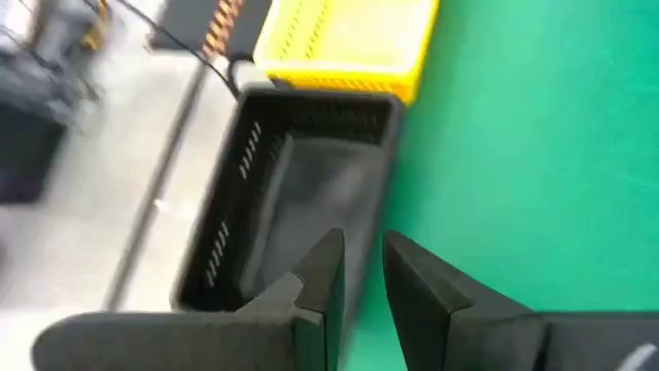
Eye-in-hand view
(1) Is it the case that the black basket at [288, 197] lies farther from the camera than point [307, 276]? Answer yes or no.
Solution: Yes.
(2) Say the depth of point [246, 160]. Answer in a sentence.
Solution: Along the camera's viewing axis, point [246, 160] is 0.241m out.
